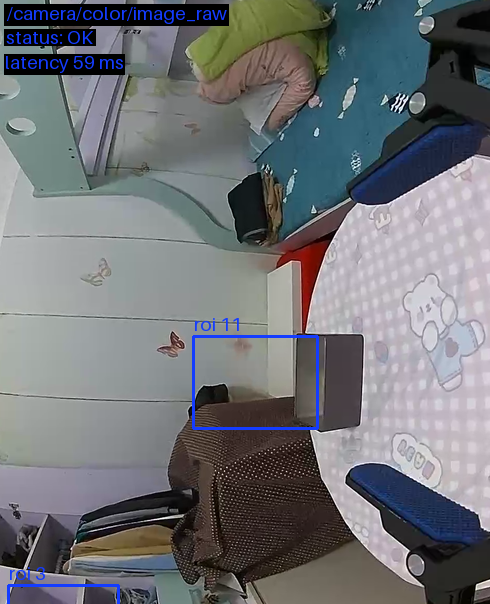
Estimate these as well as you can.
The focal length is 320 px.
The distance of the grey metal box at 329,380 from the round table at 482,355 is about 8.8 inches.
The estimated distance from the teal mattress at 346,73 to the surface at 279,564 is 68.6 inches.
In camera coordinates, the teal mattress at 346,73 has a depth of 36.8 inches.
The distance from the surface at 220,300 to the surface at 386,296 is 49.8 inches.
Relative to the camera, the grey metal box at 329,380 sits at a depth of 17.2 inches.
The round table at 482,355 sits 10.2 inches from the camera.
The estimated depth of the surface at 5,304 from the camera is 51.3 inches.
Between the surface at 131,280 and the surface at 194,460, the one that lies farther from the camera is the surface at 131,280.
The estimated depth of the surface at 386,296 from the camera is 16.3 inches.
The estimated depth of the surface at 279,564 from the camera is 31.6 inches.
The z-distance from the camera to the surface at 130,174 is 61.1 inches.
